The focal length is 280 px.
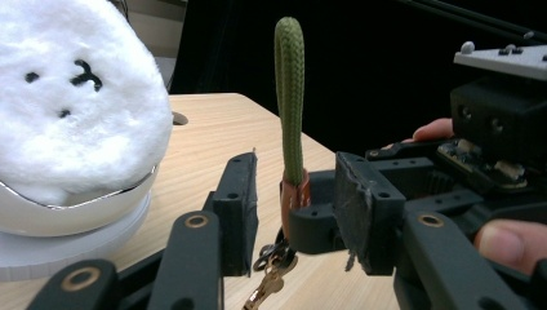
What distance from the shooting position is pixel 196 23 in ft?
4.402

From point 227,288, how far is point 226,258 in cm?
18.7

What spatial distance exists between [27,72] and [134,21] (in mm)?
1673

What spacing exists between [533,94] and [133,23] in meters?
1.846

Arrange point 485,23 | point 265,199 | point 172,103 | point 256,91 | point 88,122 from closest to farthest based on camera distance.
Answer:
point 88,122 → point 265,199 → point 172,103 → point 485,23 → point 256,91

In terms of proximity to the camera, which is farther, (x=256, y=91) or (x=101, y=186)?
(x=256, y=91)

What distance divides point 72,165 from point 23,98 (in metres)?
0.049

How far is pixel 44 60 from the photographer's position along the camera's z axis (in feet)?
0.584

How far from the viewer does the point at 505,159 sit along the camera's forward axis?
135 mm

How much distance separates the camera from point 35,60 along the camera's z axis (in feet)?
0.574

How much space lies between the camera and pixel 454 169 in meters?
0.153

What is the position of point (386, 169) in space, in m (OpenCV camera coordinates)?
(0.066, 0.009, 0.163)

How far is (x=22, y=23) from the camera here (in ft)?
0.564

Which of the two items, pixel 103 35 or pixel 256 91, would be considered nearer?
pixel 103 35

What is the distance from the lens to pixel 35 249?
0.200 meters

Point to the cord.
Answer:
(290, 97)

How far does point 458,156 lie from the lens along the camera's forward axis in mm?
156

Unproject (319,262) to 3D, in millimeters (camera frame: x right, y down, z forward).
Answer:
(51, 119, 309)
